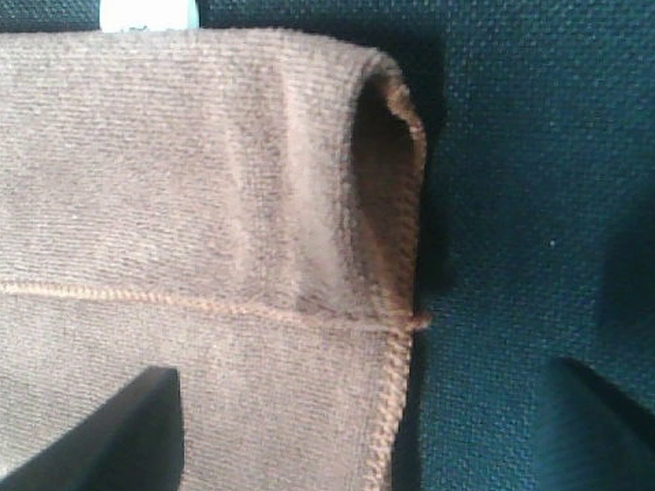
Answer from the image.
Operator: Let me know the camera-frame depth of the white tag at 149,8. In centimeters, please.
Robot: 16 centimeters
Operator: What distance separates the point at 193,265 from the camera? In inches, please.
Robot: 6 inches
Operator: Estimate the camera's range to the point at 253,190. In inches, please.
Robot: 6 inches
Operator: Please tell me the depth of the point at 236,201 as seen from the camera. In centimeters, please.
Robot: 15 centimeters
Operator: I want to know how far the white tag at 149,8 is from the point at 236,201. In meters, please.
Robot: 0.05 meters
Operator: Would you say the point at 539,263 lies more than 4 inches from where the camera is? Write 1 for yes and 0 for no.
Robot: 1
